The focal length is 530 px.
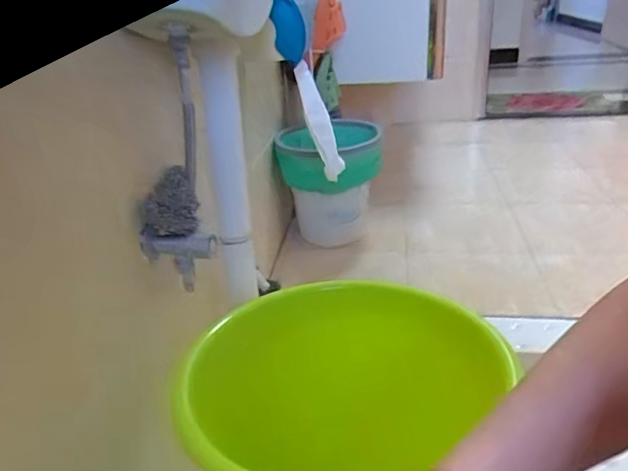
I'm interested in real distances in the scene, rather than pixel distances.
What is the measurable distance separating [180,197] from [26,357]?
0.742ft

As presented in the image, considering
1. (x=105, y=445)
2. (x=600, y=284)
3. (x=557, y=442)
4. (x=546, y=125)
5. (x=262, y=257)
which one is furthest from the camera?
(x=546, y=125)

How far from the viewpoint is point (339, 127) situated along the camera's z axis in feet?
4.53

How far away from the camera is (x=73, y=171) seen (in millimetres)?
480

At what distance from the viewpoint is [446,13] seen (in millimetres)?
1634

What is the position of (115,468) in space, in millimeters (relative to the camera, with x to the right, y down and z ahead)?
(-221, 259, 592)

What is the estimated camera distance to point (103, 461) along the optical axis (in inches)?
22.90

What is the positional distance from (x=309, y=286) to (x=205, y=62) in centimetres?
33.2

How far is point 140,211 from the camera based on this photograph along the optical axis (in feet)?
1.90

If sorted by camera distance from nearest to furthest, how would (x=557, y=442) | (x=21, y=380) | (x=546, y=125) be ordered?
1. (x=557, y=442)
2. (x=21, y=380)
3. (x=546, y=125)

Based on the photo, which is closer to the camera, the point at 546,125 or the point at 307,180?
the point at 307,180

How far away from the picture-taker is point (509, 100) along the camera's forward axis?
239.8cm

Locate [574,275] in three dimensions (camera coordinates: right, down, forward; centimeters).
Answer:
(59.4, 9.2, 121.1)

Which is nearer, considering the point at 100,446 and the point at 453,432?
the point at 100,446

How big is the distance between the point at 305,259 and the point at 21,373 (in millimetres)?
825

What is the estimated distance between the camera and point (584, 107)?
2.33m

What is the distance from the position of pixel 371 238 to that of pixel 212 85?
0.66 m

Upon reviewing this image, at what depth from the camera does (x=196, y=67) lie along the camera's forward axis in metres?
0.73

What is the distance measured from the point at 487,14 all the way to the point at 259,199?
150.8 cm

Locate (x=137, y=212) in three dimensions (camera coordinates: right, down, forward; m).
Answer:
(-0.192, -0.025, 0.578)

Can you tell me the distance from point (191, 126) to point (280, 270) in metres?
0.72

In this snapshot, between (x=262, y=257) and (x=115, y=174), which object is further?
(x=262, y=257)

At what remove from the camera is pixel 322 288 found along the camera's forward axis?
0.64 metres
